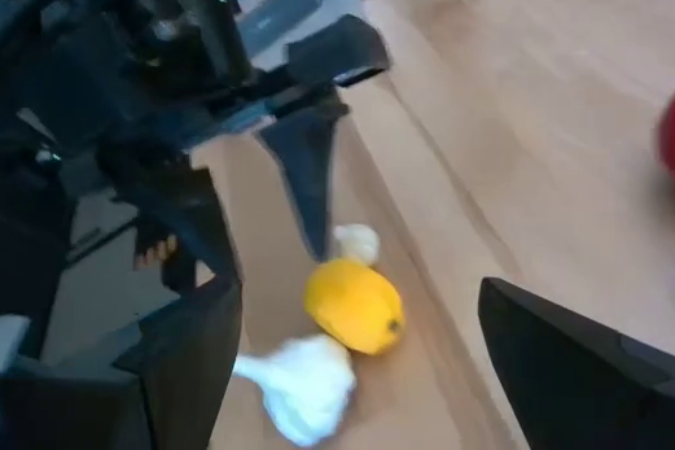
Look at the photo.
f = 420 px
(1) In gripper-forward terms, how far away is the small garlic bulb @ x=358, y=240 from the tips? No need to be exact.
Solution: approximately 16 cm
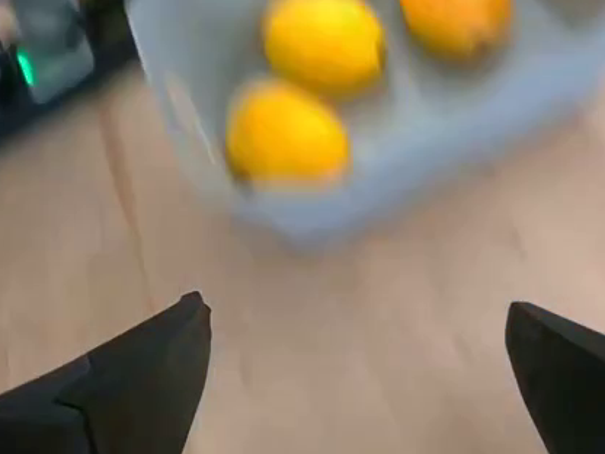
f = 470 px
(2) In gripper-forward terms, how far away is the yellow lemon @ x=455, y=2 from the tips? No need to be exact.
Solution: approximately 14 cm
